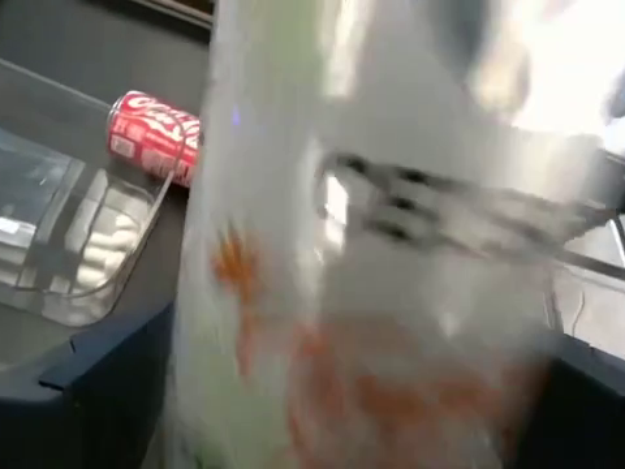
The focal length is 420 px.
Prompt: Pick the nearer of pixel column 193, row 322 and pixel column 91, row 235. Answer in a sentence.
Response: Pretty sure it's pixel column 193, row 322.

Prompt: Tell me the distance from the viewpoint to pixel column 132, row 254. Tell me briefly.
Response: 37.1 cm from the camera.

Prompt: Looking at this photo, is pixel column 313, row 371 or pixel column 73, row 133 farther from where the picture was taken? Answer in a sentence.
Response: The more distant is pixel column 73, row 133.

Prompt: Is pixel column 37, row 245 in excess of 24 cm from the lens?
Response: Yep

